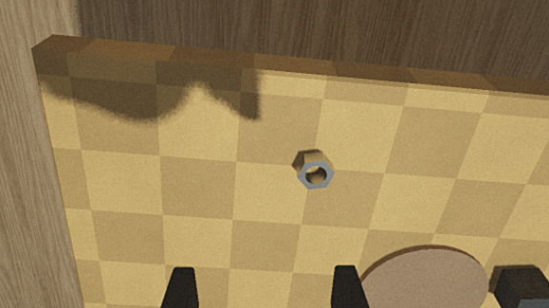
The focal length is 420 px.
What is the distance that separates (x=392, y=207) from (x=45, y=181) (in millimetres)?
1068

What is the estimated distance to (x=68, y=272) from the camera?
127.8 cm

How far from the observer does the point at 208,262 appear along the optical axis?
0.974 feet

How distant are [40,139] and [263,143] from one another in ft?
3.188

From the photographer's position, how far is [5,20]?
0.885m

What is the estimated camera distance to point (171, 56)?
0.229 metres

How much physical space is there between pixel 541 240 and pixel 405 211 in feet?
0.331

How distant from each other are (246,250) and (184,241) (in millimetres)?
43

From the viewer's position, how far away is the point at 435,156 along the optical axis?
9.97 inches

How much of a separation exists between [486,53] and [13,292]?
1.493 m

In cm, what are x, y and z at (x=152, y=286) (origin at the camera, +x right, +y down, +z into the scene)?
(-9.0, 9.7, 30.9)

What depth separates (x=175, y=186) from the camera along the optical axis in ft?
0.862

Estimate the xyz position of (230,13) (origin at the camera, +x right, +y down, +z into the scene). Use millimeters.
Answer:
(-91, -294, 883)

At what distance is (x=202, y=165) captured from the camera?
0.254 meters

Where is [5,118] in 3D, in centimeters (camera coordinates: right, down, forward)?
(-64.1, -8.3, 100.5)

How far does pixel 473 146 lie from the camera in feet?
0.819

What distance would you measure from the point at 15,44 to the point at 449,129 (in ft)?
3.174

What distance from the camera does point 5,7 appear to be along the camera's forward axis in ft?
2.860
